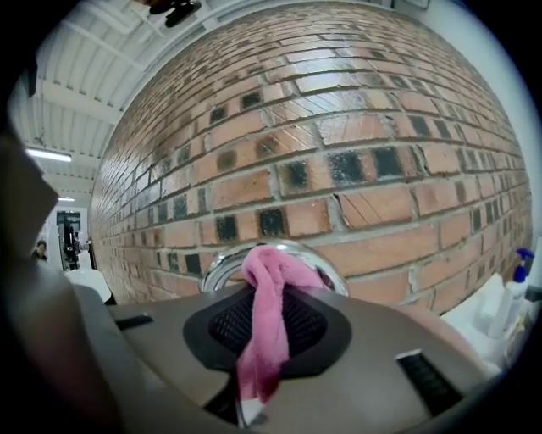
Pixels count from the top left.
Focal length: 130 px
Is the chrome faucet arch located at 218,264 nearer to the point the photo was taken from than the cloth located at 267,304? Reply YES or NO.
NO

